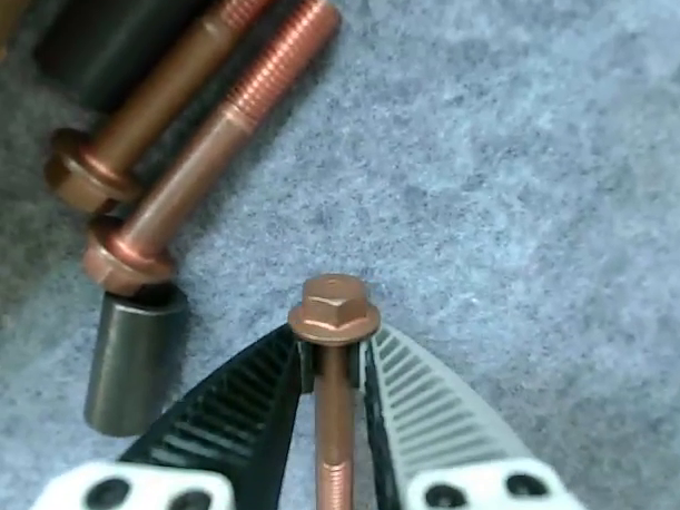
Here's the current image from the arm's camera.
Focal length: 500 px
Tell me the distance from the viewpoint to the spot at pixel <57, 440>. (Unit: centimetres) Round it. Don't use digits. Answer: Thirteen centimetres
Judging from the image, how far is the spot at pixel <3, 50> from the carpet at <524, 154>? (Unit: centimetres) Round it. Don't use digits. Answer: Eleven centimetres
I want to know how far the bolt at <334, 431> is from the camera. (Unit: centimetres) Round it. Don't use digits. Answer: Twelve centimetres
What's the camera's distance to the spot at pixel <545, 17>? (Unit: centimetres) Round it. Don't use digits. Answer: Ten centimetres
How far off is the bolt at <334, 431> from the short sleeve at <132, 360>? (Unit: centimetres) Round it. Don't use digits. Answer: Five centimetres
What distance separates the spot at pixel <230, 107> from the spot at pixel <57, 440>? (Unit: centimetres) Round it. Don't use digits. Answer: Ten centimetres
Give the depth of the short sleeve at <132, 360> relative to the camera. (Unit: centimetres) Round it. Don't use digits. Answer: Eleven centimetres
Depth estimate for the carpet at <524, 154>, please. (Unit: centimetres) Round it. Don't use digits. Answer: Ten centimetres
